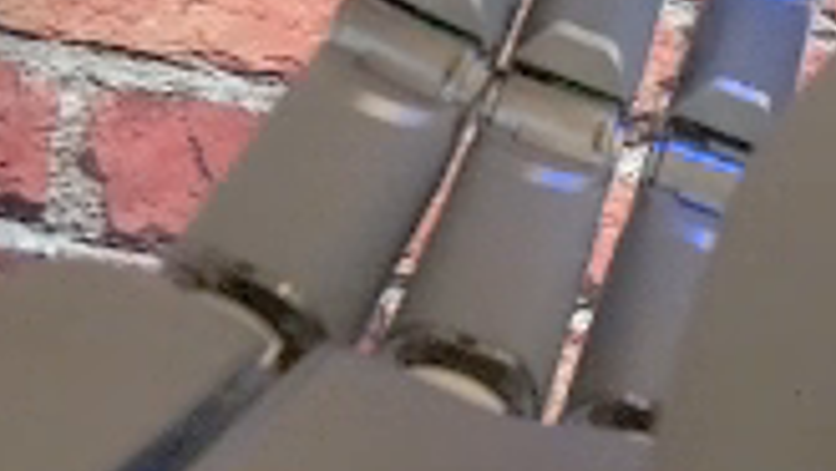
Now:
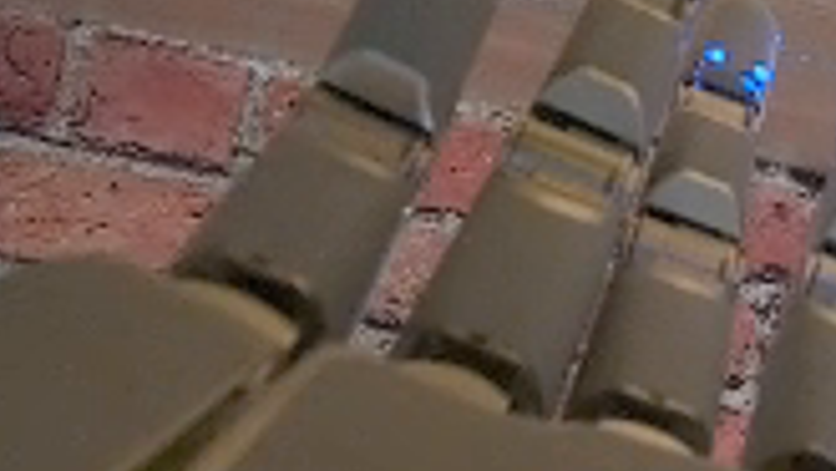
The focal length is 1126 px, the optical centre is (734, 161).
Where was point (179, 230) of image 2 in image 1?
[299, 10]
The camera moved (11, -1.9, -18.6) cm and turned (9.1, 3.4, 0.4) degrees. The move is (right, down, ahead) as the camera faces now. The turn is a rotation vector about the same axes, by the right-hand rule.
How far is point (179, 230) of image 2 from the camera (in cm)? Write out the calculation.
In image 1: (299, 10)
Lens distortion: small, but non-square pixels can throw off triangulation
Depth ≈ 66.2 cm
